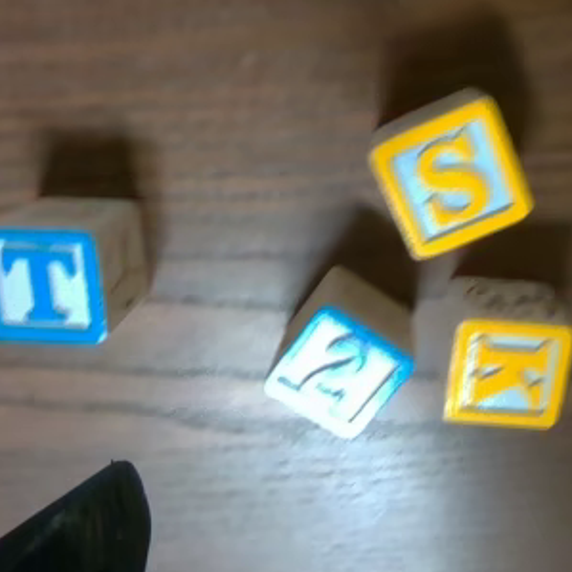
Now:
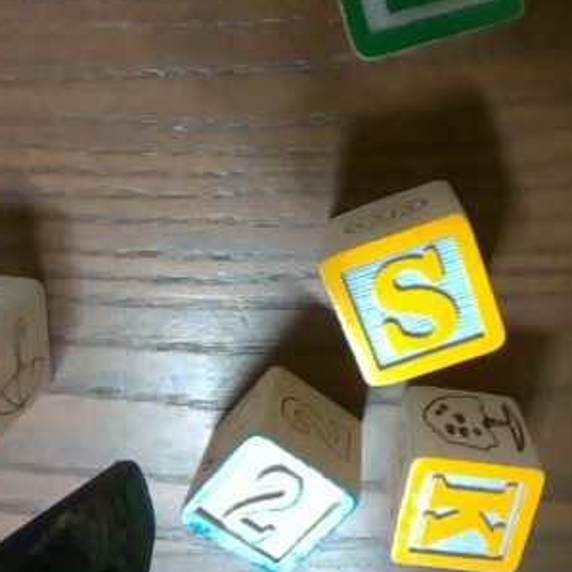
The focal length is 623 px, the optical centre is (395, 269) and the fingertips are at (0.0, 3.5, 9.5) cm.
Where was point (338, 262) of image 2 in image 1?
[386, 149]
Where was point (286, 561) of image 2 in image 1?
[355, 423]
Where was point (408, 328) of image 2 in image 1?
[448, 203]
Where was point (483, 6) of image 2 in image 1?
out of view
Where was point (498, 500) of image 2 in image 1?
[535, 356]
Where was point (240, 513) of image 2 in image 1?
[315, 380]
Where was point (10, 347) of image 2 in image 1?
[119, 252]
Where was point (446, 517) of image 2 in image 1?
[491, 375]
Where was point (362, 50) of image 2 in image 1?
out of view
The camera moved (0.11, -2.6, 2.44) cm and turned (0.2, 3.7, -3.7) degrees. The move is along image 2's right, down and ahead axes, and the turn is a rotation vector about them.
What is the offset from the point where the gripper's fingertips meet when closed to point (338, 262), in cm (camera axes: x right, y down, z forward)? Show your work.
Match in image 1: (386, 149)
Lens distortion: small
Corrected for the turn = (386, 149) rotated by (-0.2, -3.7, 3.7) degrees = (353, 149)
Disparity in y = 149 − 262 = -113 px
Pixels from centre = 149 − 269 = -120 px
Depth = (focal length × move down − pixels from centre × move ahead) / disparity = (623 × (-2.6) − (-120) × 2.44) / (-113) = (-1619.8 − (-292.8)) / (-113) = -1327 / (-113) = 11.7 cm
Right of the camera = (x − centre x) × depth / focal length = (338 − 395) × 11.7 / 623 = -1.1 cm
Down from the camera = (y − centre y) × depth / focal length = (262 − 269) × 11.7 / 623 = -0.1 cm
From the fingertips = (right, down, depth) − fingertips = (-1.1, -0.1, 11.7) − (0.0, 3.5, 9.5) = (-1.1, -3.6, 2.2) cm
If I closed now, would that point be between the fingertips? no
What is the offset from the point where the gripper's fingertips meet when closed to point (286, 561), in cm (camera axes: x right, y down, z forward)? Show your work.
Match in image 1: (355, 423)
Lens distortion: small
Corrected for the turn = (355, 423) rotated by (-0.2, -3.7, 3.7) degrees = (304, 422)
Disparity in y = 422 − 561 = -139 px
Pixels from centre = 422 − 269 = 153 px
Depth = (focal length × move down − pixels from centre × move ahead) / disparity = (623 × (-2.6) − 153 × 2.44) / (-139) = (-1619.8 − 373.32) / (-139) = -1993.12 / (-139) = 14.3 cm
Right of the camera = (x − centre x) × depth / focal length = (286 − 395) × 14.3 / 623 = -2.5 cm
Down from the camera = (y − centre y) × depth / focal length = (561 − 269) × 14.3 / 623 = 6.7 cm
From the fingertips = (right, down, depth) − fingertips = (-2.5, 6.7, 14.3) − (0.0, 3.5, 9.5) = (-2.5, 3.2, 4.8) cm
If I closed now, would that point be between the fingertips? no
